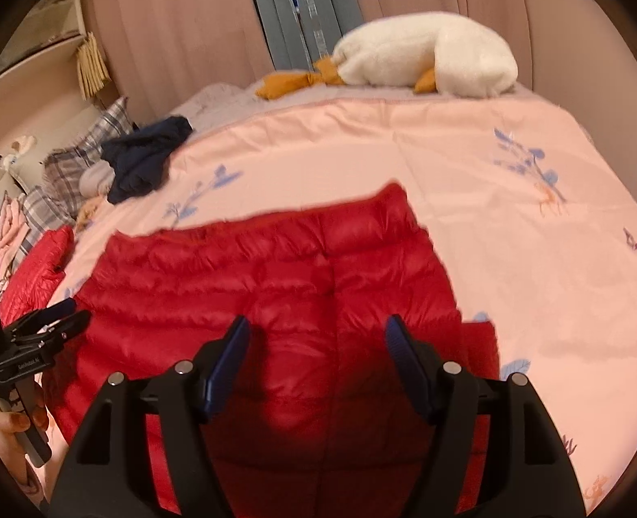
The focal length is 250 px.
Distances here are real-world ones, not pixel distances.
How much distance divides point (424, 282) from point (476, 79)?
509 mm

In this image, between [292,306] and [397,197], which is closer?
[292,306]

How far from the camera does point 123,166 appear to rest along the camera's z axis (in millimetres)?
485

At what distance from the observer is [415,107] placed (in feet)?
1.26

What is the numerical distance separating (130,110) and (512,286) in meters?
1.85

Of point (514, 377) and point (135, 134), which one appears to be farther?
point (135, 134)

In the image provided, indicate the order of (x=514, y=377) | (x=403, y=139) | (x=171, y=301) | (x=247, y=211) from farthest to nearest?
(x=403, y=139) → (x=247, y=211) → (x=171, y=301) → (x=514, y=377)

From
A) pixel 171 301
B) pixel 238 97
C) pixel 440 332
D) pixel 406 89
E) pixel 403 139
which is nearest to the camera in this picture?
pixel 440 332

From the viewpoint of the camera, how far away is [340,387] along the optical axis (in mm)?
99

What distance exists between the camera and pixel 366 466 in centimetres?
7.6

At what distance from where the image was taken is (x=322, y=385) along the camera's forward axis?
0.325ft

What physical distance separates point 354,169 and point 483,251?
218 millimetres

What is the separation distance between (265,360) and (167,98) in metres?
1.54

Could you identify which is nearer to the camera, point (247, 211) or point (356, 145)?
point (247, 211)

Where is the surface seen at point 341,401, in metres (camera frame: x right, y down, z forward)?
(0.010, 0.061, 0.095)

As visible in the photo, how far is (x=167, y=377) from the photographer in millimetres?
64

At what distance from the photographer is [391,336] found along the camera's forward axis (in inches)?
4.00

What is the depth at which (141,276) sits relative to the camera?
17.1 cm

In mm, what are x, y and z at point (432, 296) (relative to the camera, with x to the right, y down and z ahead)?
(64, 21, 130)

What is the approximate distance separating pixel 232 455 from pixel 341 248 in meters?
0.14

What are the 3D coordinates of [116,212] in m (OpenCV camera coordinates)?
(-0.556, -0.125, 0.513)

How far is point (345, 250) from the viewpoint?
16.6cm
